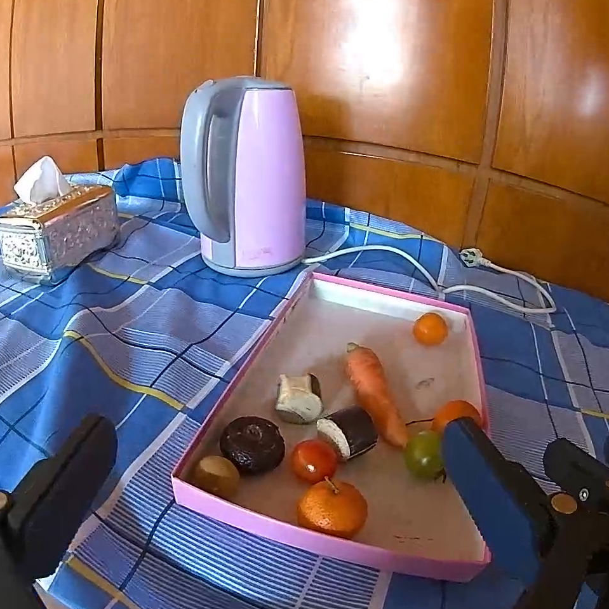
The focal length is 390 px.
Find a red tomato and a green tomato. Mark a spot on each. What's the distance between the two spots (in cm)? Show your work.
Red tomato: pixel (314, 459), depth ≈ 22.4 cm
Green tomato: pixel (423, 455), depth ≈ 22.6 cm
Difference across the image ≈ 7.2 cm
Depth difference = 22.6 - 22.4 = 0.2 cm
Distance = √(difference across the image² + depth difference²) = √(7.2² + 0.2²) = 7.2 cm
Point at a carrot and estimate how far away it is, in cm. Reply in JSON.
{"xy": [374, 391], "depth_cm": 28.1}
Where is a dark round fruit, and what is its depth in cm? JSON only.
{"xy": [253, 443], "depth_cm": 23.1}
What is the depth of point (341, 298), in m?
0.433
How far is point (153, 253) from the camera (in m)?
0.542
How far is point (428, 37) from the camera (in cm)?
45.7
